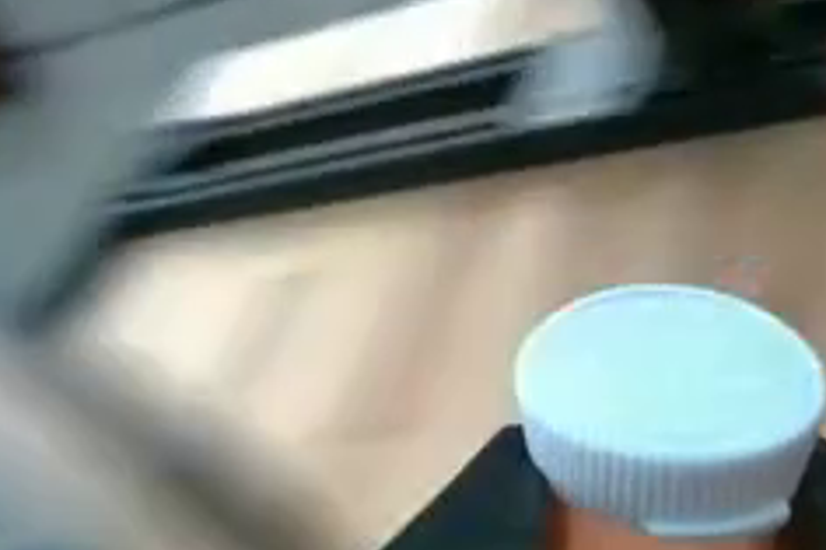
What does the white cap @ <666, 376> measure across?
0.027 meters
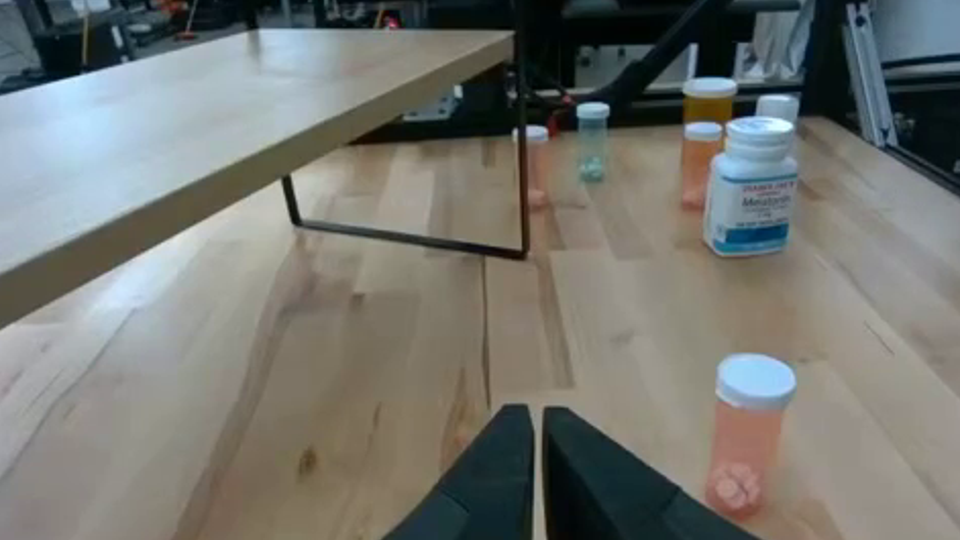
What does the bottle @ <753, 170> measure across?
0.056 meters
